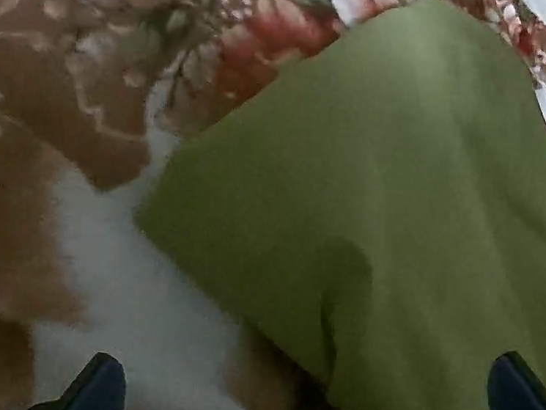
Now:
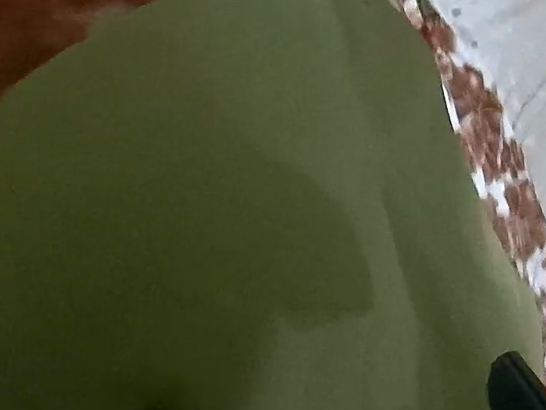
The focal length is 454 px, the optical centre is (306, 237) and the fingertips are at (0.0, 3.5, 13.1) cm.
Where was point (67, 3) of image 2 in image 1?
[265, 54]
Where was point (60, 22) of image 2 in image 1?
[265, 68]
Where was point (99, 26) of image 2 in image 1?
[286, 69]
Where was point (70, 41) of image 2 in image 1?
[270, 80]
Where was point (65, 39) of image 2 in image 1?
[268, 79]
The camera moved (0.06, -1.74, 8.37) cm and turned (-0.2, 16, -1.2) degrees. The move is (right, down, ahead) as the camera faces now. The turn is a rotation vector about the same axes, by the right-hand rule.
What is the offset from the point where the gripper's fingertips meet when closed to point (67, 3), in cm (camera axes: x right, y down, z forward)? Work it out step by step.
In image 1: (265, 54)
Lens distortion: too large to triangulate
Depth ≈ 11.7 cm
Right of the camera ≈ -7.7 cm
Down from the camera ≈ -7.6 cm
From the fingertips = (right, down, depth) − fingertips = (-7.7, -7.6, 11.7) − (0.0, 3.5, 13.1) = (-7.7, -11.1, -1.4) cm
Between the fingers? no
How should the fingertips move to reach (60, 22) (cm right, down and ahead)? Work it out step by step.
In image 1: (265, 68)
Lens distortion: too large to triangulate
Depth ≈ 11.3 cm
Right of the camera ≈ -7.6 cm
Down from the camera ≈ -6.6 cm
From the fingertips = (right, down, depth) − fingertips = (-7.6, -6.6, 11.3) − (0.0, 3.5, 13.1) = (-7.6, -10.1, -1.8) cm
Between the fingers? no
